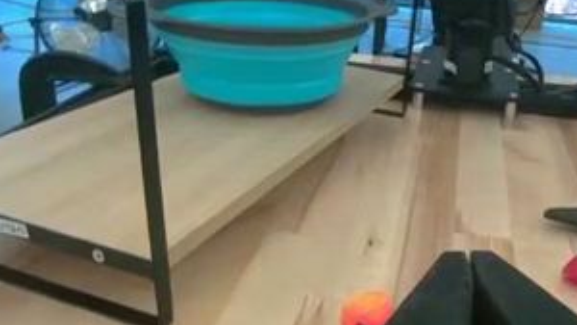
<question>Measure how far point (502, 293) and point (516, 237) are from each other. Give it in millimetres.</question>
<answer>399 mm</answer>
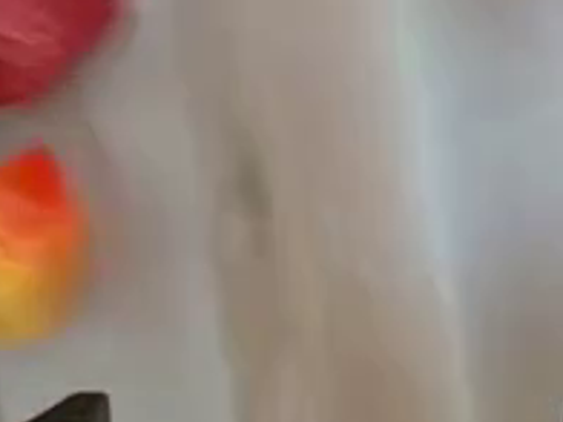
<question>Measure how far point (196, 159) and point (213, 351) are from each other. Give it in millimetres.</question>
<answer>36 mm</answer>
